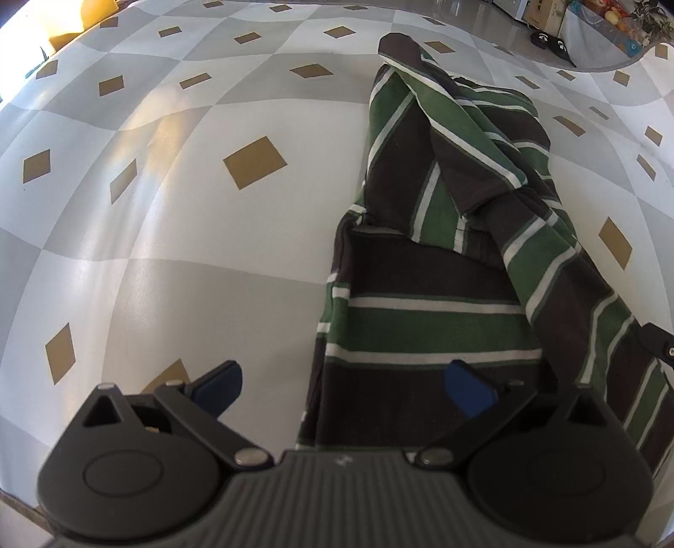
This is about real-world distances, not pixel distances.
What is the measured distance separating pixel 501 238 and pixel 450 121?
0.088 metres

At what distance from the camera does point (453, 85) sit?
21.2 centimetres

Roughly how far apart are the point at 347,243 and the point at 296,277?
0.122 feet

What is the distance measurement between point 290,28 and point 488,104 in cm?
42.6

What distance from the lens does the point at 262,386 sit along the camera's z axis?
0.163 meters

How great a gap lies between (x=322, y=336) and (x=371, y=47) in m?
0.442

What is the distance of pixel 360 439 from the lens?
147mm

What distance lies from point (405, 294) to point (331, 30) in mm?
505

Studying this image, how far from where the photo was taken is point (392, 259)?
7.50 inches

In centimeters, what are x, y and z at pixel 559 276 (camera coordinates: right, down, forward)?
(14.3, -1.0, 17.3)

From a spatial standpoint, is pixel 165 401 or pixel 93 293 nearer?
pixel 165 401

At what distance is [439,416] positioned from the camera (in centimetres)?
15.2

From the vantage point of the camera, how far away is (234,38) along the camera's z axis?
409 millimetres

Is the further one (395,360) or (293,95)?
(293,95)

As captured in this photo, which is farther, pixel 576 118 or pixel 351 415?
pixel 576 118

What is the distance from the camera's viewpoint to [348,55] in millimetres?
359

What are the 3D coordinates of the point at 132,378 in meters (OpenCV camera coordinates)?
(-0.139, 0.057, 0.166)

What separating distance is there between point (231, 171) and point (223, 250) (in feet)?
0.243

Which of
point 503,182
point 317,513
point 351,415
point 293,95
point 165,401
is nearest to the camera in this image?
point 317,513

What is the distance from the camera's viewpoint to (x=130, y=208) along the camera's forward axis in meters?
0.233

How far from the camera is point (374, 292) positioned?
181 mm

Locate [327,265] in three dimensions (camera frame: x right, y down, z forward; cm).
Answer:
(-1.0, -1.6, 19.5)

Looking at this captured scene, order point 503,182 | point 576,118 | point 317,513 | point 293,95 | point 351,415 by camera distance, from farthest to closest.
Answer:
point 576,118
point 293,95
point 503,182
point 351,415
point 317,513
